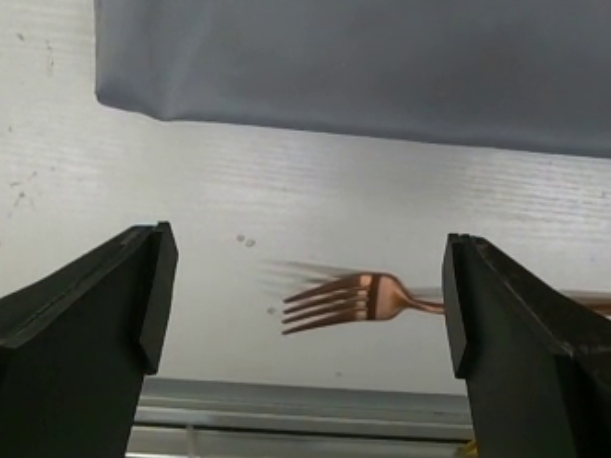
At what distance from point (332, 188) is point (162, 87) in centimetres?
8.8

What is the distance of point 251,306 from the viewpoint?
35.9 centimetres

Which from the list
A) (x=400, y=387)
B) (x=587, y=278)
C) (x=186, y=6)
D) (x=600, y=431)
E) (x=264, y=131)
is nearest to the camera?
(x=600, y=431)

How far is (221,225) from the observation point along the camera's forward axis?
1.108 feet

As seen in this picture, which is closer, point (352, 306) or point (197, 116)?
point (197, 116)

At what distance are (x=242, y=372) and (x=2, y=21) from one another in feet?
0.660

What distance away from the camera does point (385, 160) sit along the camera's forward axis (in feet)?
1.058

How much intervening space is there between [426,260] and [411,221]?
2.2cm

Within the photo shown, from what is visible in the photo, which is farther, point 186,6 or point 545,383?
point 186,6

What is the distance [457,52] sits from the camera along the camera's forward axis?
29.6 centimetres

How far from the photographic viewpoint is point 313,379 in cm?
38.0

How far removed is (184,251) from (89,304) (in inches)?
9.22

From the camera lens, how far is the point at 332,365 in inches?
14.79

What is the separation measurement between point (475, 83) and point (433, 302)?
0.371 ft

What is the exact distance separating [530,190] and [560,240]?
3.1 centimetres

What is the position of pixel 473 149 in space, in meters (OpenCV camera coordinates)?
(0.076, -0.036, 0.320)

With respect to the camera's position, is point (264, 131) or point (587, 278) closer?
point (264, 131)

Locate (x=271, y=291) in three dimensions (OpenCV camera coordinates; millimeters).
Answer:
(-16, 30, 355)

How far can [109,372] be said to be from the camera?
0.123 m

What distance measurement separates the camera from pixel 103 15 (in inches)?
10.96

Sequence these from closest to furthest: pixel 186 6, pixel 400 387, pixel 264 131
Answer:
pixel 186 6 → pixel 264 131 → pixel 400 387

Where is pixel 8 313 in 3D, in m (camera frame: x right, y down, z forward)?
(-0.040, 0.011, 0.101)

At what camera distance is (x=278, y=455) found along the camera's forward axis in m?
0.400
